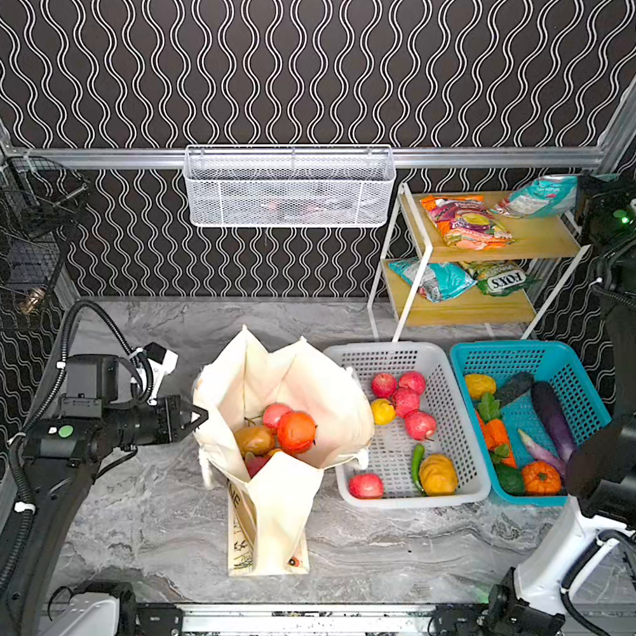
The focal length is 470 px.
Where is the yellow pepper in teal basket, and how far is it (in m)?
(478, 385), 1.005 m
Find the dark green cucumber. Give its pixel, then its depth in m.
(511, 388), 1.021 m
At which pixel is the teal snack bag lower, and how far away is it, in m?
(434, 282), 1.007 m
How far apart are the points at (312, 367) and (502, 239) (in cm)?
41.1
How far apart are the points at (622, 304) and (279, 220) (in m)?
0.578
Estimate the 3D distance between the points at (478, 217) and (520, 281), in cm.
25.3
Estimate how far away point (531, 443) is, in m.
0.951
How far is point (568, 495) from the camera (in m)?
0.575
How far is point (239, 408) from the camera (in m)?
0.990
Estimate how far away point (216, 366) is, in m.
0.761
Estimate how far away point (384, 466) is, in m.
0.940
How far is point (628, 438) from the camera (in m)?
0.487
